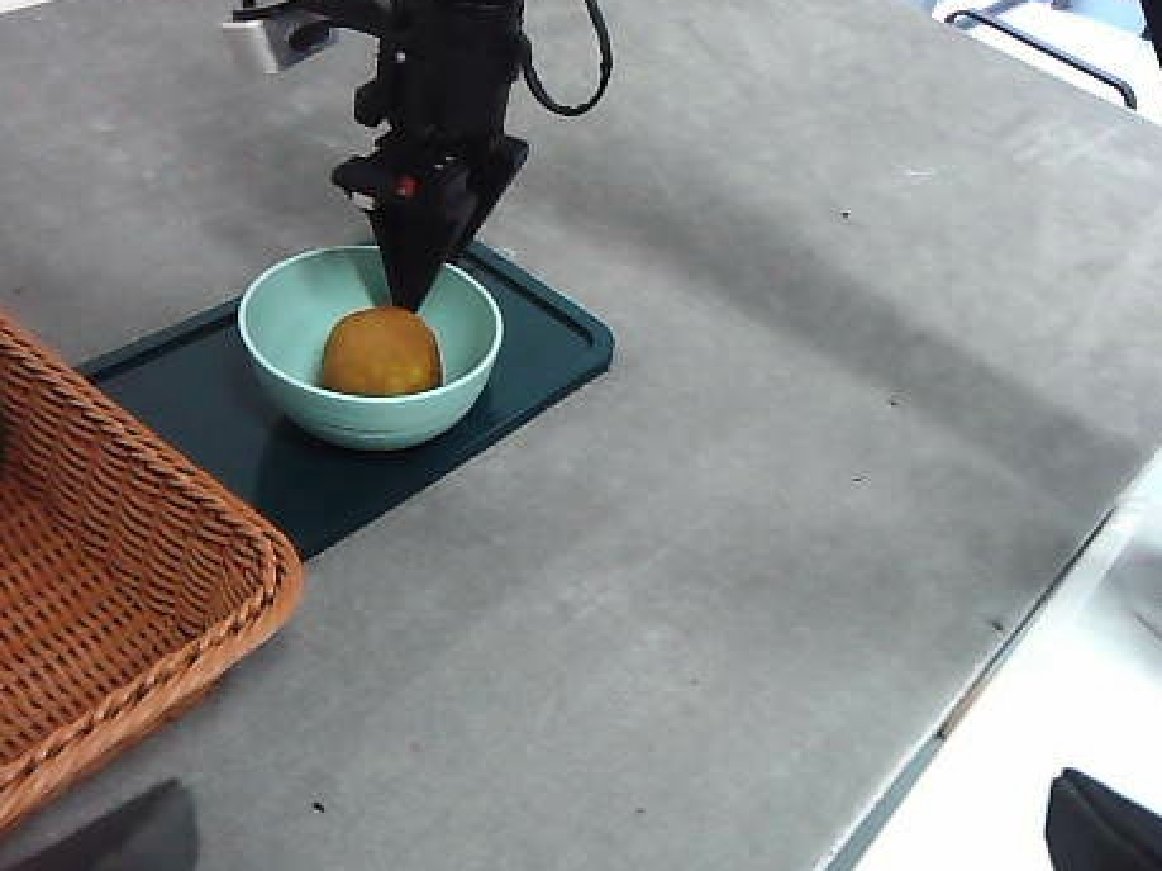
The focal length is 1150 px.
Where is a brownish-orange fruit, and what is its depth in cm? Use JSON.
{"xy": [381, 350], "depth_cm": 53.9}
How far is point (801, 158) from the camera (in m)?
0.835
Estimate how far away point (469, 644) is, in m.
0.492
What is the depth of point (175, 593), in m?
0.460
